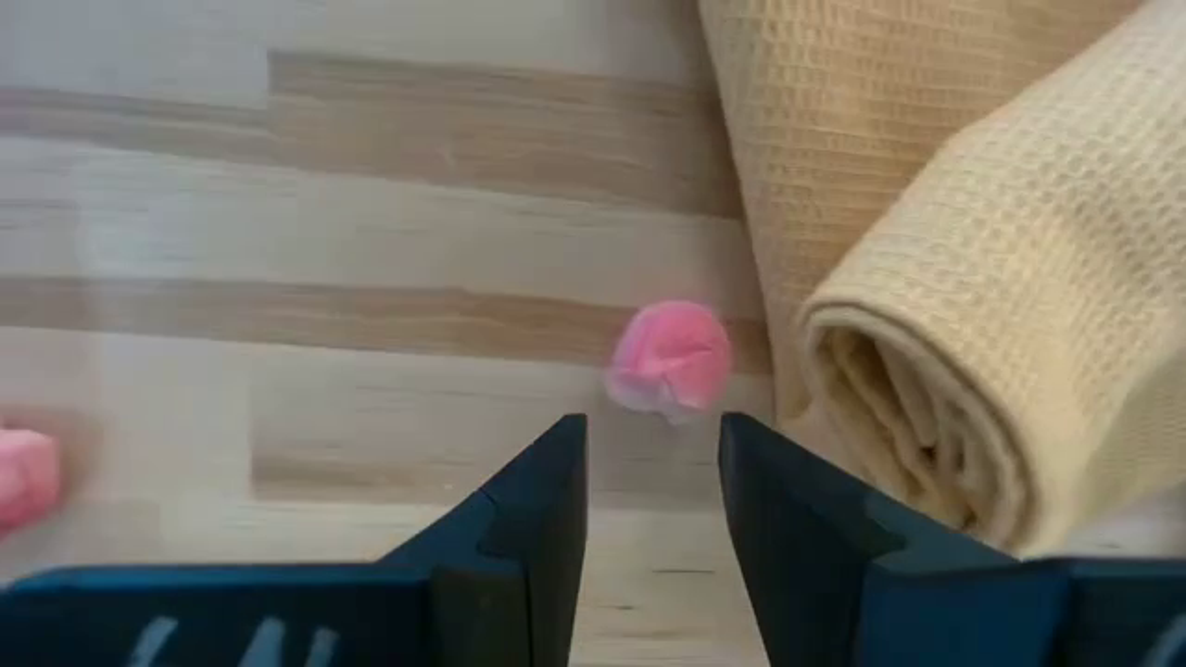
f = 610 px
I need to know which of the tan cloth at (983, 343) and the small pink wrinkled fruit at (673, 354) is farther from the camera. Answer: the small pink wrinkled fruit
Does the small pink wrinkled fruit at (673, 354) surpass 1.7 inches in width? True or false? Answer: false
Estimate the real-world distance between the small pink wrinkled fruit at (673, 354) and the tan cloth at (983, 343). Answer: 2.6 inches
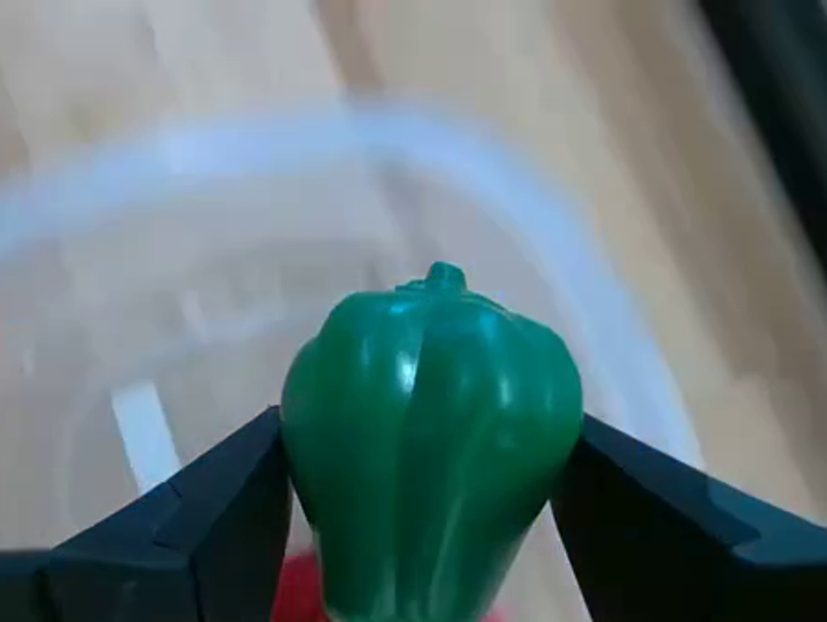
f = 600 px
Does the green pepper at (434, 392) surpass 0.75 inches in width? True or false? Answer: true
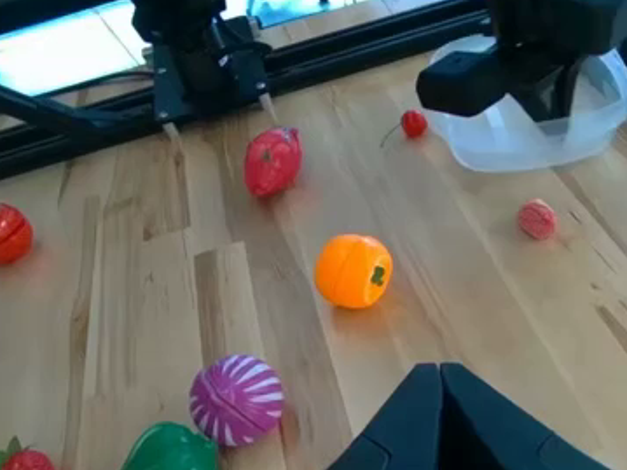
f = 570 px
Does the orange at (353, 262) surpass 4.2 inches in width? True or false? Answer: false
